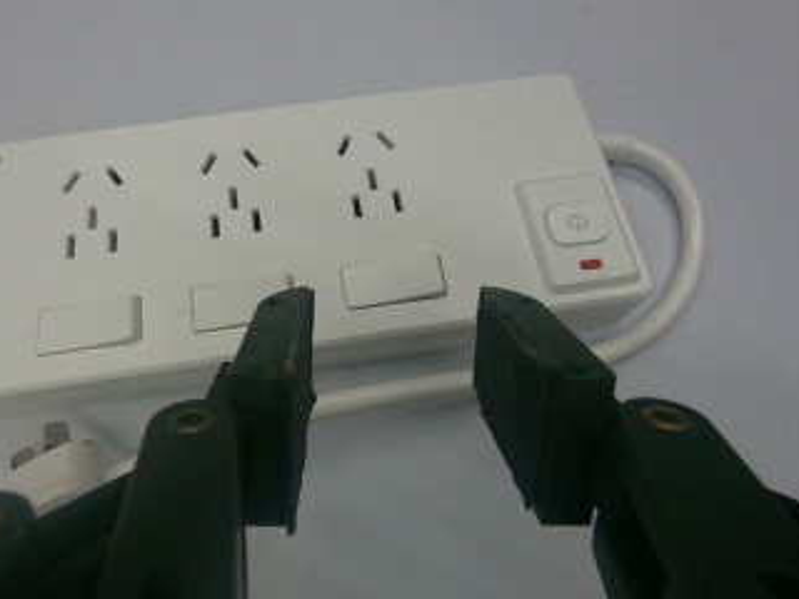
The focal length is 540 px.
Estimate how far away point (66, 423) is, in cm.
15.6
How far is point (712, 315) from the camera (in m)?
0.18
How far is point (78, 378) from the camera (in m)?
0.15
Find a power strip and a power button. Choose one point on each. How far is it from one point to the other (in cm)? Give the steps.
Power strip: pixel (393, 200), depth ≈ 16.9 cm
Power button: pixel (578, 220), depth ≈ 16.3 cm
Gap in the image plane ≈ 5.5 cm
Depth gap = 16.9 - 16.3 = 0.6 cm
Total distance = √(gap in the image plane² + depth gap²) = √(5.5² + 0.6²) = 5.5 cm
